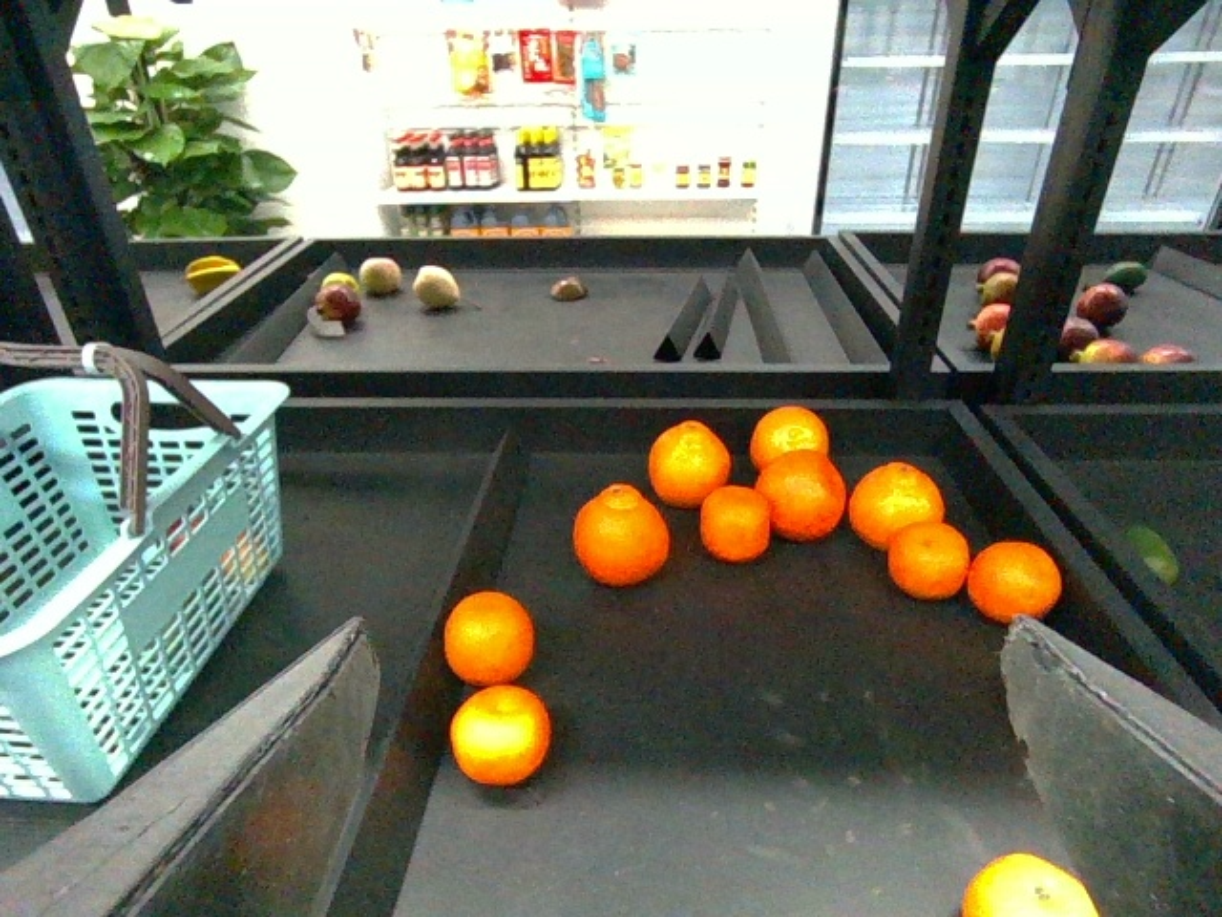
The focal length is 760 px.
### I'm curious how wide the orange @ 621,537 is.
9.6 centimeters

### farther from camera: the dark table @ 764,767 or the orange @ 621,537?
The orange

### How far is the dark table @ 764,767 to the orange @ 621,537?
25.1 centimeters

